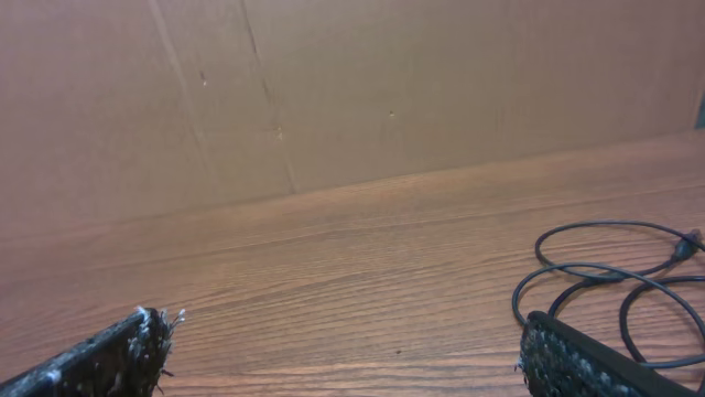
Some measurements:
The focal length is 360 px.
the spot at pixel [126, 215] vs the spot at pixel [272, 264] nearer: spot at pixel [272, 264]
the spot at pixel [65, 224] camera range (inches): 28
the spot at pixel [280, 307] or the spot at pixel [662, 331] in front: spot at pixel [662, 331]
dist the spot at pixel [662, 331] to the spot at pixel [272, 264] (inches): 15
the spot at pixel [215, 115] distance to camera (inches): 24
the spot at pixel [215, 115] distance from the spot at pixel [126, 215] (inches): 12
camera-to-spot at pixel [15, 132] distance (inches): 25
